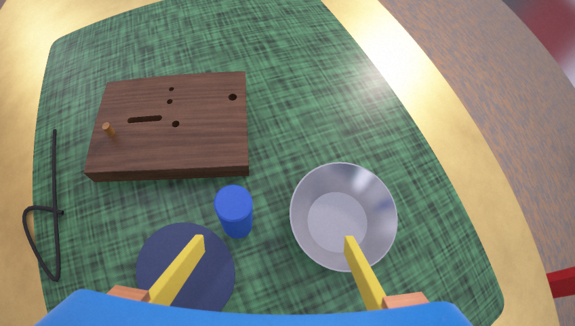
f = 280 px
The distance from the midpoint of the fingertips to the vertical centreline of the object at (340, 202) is 73 mm.
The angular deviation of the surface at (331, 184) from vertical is 36 deg.
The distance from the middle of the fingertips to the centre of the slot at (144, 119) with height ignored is 174 mm.
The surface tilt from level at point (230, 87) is 0 deg.
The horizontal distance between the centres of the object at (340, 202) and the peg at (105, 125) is 232 mm.
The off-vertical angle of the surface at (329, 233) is 90 deg.
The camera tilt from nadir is 27 deg.
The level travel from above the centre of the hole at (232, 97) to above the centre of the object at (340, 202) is 155 mm.
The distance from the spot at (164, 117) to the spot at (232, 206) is 130 mm.
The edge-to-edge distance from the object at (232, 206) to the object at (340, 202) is 29 mm.
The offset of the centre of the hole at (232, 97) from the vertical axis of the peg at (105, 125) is 128 mm.
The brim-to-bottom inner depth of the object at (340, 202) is 25 mm.
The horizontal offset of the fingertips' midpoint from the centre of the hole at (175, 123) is 148 mm.
